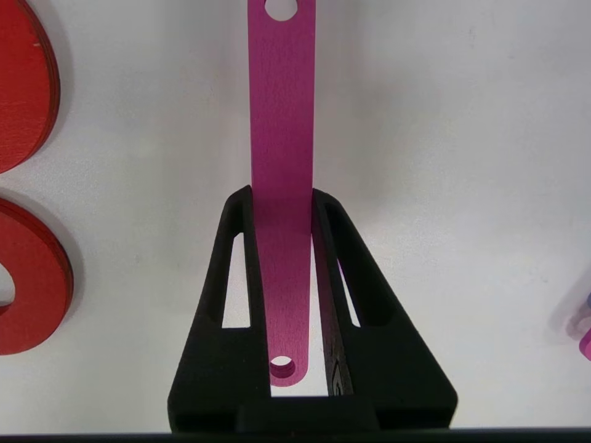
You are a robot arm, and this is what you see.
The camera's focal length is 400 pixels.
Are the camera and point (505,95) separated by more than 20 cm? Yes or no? no
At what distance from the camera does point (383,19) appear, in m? 0.133 m
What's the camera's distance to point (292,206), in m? 0.119 m
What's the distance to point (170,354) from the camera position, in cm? 17.7 cm
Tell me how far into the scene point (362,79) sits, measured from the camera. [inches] 5.5 in
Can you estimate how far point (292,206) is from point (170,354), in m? 0.104 m
